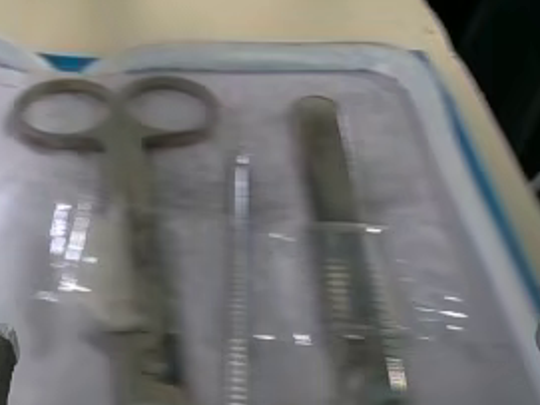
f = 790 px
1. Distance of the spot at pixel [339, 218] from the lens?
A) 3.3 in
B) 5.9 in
B) 5.9 in
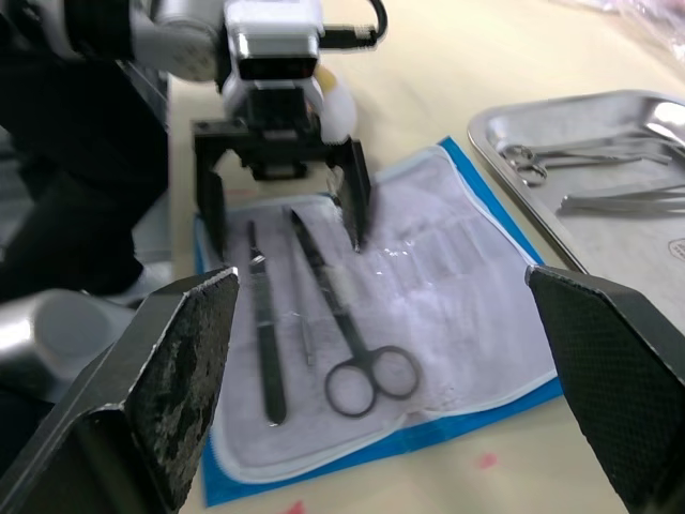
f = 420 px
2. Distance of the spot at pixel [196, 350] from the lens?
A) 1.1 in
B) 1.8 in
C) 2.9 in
C) 2.9 in
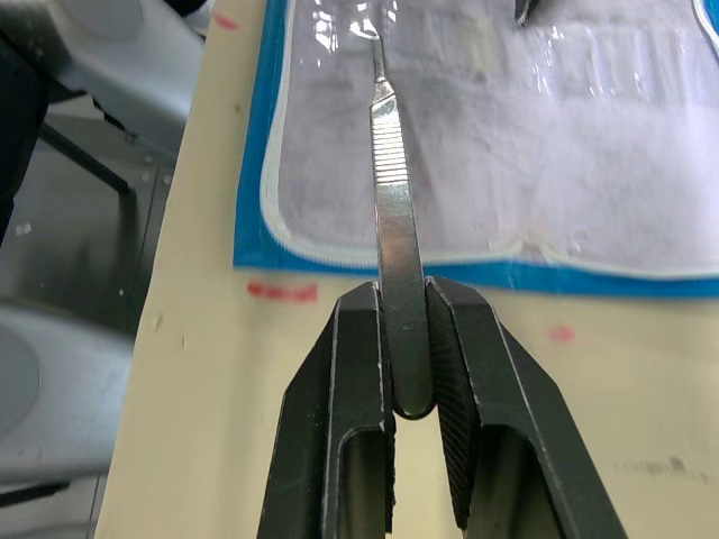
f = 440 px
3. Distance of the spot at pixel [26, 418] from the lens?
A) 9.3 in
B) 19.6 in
A) 9.3 in
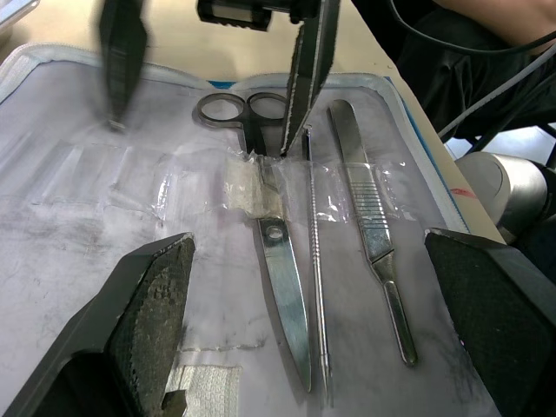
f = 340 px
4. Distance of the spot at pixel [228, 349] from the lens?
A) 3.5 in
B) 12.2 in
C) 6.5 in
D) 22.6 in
A) 3.5 in
